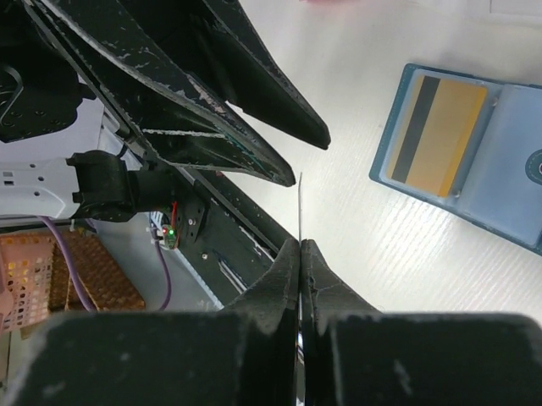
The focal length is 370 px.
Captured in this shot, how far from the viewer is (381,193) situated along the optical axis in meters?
0.326

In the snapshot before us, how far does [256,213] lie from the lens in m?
0.452

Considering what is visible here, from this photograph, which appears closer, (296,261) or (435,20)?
(296,261)

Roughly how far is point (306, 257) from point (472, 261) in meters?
0.211

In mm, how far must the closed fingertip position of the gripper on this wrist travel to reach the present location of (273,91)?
72

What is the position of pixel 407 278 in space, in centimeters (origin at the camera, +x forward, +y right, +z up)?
(31.0, 12.0, -6.6)

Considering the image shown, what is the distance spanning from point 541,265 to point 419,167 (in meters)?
0.110

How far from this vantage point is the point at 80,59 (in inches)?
6.54

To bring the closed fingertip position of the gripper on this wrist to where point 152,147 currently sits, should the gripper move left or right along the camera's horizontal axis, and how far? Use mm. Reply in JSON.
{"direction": "left", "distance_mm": 73}

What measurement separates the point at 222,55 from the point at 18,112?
0.152 m

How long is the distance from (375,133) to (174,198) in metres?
0.337

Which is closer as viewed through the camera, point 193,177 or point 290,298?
point 290,298

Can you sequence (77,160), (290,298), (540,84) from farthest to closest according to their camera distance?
1. (77,160)
2. (540,84)
3. (290,298)

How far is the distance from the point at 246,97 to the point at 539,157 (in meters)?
0.174

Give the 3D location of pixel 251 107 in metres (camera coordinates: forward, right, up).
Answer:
(0.192, -0.009, 0.050)

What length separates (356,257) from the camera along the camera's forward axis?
0.348m

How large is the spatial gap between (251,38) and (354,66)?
0.666 ft

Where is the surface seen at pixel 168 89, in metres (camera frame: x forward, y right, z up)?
(0.148, -0.040, 0.045)

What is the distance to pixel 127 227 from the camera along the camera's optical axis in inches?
28.02

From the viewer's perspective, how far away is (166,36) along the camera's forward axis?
0.165m

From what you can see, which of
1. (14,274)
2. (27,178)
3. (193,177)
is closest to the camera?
(27,178)

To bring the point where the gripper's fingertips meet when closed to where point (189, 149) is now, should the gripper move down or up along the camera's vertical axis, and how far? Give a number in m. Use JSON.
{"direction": "up", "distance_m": 0.045}

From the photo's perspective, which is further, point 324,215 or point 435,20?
point 324,215

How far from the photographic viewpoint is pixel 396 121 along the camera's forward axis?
306 mm

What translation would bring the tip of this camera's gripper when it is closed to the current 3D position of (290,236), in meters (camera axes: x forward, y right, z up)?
(0.263, 0.010, -0.020)

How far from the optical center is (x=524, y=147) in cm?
22.8

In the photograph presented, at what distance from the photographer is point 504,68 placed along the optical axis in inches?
9.76
